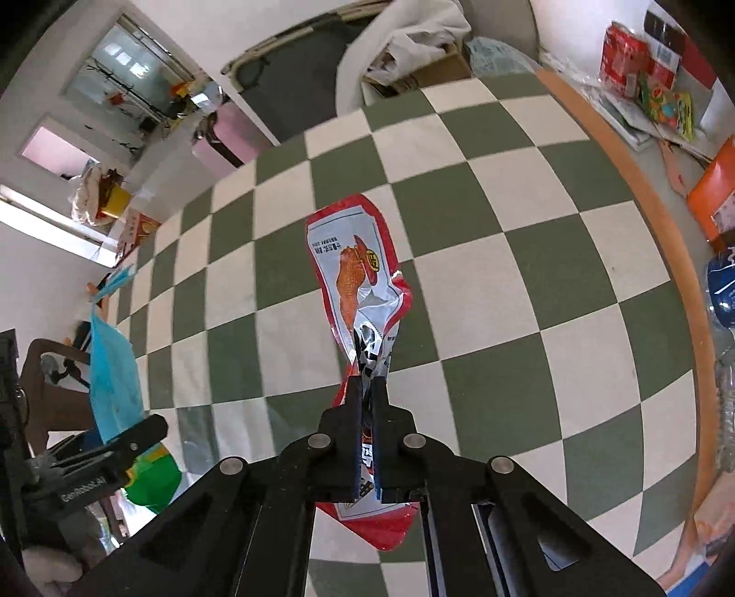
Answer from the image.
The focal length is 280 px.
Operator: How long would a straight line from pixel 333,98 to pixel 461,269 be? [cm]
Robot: Roughly 86.2 cm.
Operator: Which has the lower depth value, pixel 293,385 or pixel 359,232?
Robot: Pixel 359,232.
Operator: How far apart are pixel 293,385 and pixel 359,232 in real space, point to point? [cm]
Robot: approx 14.0 cm
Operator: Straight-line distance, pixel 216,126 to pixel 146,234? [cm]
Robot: Roughly 114.1 cm.
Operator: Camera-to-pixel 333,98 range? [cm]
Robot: Roughly 72.3 cm from the viewpoint.
